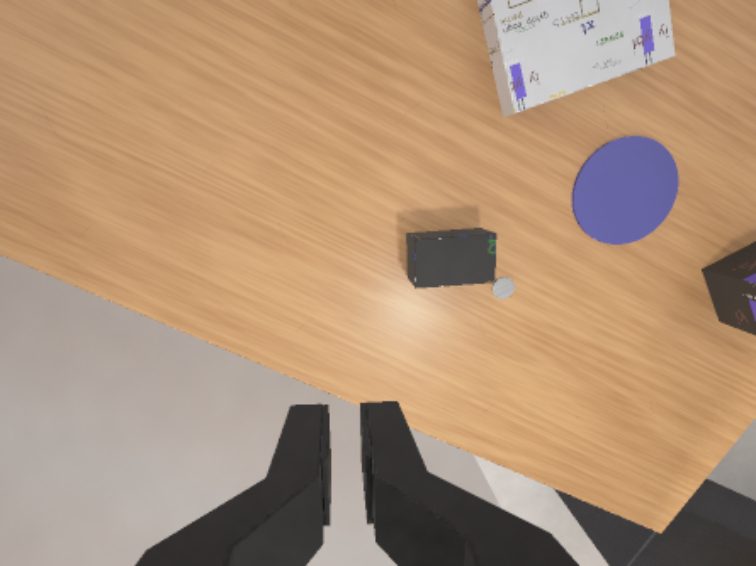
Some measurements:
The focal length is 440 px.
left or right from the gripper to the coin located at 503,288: right
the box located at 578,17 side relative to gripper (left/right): right
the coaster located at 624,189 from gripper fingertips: 42 cm
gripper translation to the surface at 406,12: right by 6 cm, then up by 20 cm, then forward by 32 cm
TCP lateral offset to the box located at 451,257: right by 10 cm
